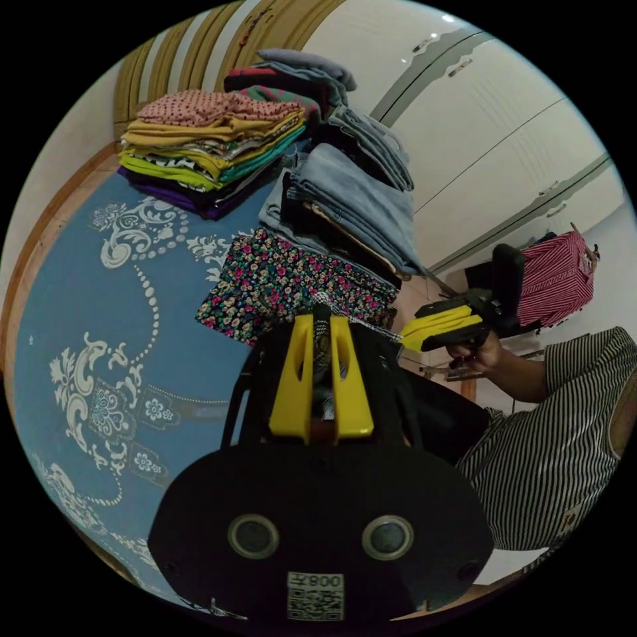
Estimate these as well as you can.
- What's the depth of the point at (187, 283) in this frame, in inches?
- 13.3 inches.
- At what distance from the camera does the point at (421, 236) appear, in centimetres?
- 146.6 centimetres.
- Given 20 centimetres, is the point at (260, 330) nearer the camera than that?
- No.
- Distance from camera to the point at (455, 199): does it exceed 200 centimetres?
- No.
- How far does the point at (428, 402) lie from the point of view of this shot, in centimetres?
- 42.5 centimetres.
